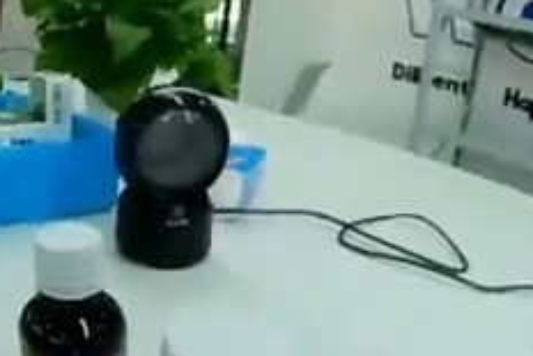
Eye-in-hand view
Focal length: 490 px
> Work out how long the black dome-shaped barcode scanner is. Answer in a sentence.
The longest visible dimension of the black dome-shaped barcode scanner is 14 centimeters.
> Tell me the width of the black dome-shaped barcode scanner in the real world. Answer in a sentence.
Edge to edge, the black dome-shaped barcode scanner spans 7 centimeters.
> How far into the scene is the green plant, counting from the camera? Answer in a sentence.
Looking through the camera, the green plant is about 63 centimeters away.
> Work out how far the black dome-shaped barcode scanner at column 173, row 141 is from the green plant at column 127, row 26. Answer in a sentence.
A straight line from the black dome-shaped barcode scanner at column 173, row 141 to the green plant at column 127, row 26 would be 37 centimeters long.
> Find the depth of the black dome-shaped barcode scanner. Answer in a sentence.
The z-distance from the camera to the black dome-shaped barcode scanner is 36 centimeters.
